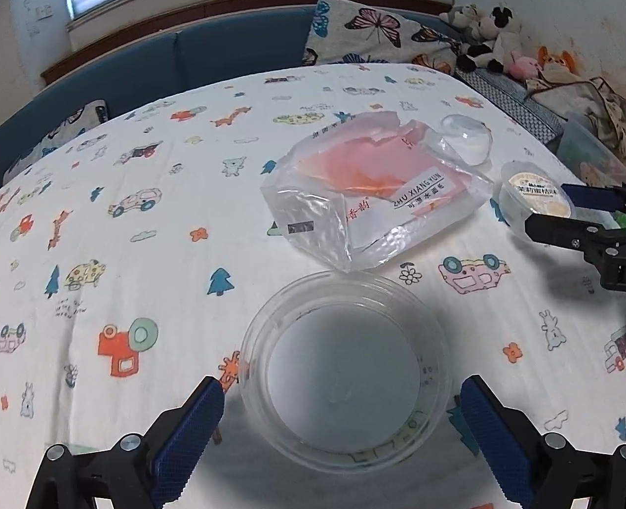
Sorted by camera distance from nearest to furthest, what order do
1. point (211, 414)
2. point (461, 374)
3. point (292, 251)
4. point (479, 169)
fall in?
point (211, 414) < point (461, 374) < point (292, 251) < point (479, 169)

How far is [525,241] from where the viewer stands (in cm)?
18.7

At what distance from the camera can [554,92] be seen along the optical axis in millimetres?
681

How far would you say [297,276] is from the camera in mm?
170

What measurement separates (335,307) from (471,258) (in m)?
0.095

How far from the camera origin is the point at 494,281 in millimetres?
166

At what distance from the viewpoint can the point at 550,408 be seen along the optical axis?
0.113 metres

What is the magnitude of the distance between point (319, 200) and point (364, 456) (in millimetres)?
125

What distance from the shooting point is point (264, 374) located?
13.7 cm

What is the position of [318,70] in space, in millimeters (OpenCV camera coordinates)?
(2, -277, 398)

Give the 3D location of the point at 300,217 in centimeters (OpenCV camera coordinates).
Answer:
(-0.7, -1.9, 15.7)

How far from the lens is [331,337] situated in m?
0.147

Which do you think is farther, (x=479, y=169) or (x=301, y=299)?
(x=479, y=169)

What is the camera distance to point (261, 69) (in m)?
0.963

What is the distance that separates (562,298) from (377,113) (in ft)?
0.585

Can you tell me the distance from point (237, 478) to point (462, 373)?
0.397 ft

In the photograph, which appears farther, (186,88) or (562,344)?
(186,88)

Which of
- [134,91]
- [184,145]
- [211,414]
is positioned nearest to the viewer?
[211,414]

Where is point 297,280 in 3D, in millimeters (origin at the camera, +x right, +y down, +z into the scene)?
(-9, 15, 169)

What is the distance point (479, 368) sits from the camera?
0.434 ft

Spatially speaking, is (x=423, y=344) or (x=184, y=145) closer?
(x=423, y=344)

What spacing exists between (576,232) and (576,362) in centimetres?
8.3

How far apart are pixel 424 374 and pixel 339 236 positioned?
80 mm
